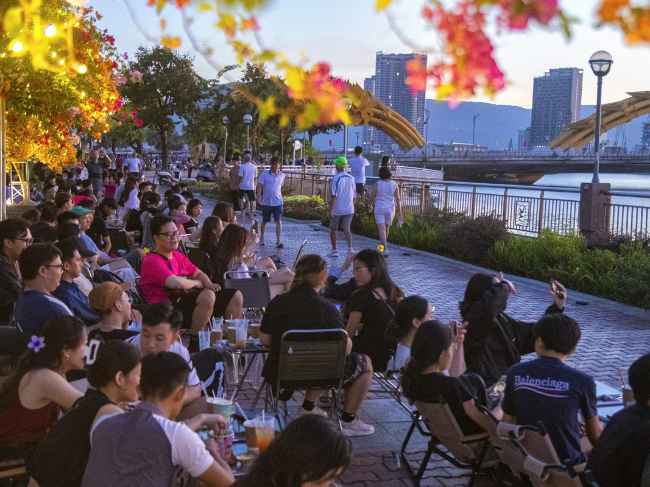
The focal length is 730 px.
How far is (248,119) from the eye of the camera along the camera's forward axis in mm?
34168

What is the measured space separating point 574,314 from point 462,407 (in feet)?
20.1

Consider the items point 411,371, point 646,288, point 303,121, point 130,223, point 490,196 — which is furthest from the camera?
point 490,196

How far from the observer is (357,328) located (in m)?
5.66

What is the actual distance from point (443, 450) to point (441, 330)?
4.24ft

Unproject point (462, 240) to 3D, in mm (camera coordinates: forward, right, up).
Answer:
(13940, 2597, 52)

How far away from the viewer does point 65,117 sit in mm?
9247

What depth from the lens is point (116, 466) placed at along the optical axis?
2826mm

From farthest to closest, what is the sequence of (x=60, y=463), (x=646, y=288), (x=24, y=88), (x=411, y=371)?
(x=646, y=288) → (x=24, y=88) → (x=411, y=371) → (x=60, y=463)

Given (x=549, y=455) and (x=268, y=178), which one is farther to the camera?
(x=268, y=178)

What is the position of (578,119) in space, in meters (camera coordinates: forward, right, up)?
(20.53, 7.06, 3.47)

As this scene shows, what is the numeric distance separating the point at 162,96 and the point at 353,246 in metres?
37.1

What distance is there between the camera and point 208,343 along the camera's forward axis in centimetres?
537

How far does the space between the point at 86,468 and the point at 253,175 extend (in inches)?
657

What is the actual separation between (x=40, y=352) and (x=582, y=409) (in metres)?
2.84

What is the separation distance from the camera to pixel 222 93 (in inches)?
1998

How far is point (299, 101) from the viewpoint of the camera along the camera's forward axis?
308 cm

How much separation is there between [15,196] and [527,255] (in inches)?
460

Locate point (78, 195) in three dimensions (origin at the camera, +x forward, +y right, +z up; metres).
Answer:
(14.06, -4.76, 0.93)

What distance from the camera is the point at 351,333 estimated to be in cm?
562

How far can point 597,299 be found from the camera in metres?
10.6

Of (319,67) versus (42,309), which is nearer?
(319,67)
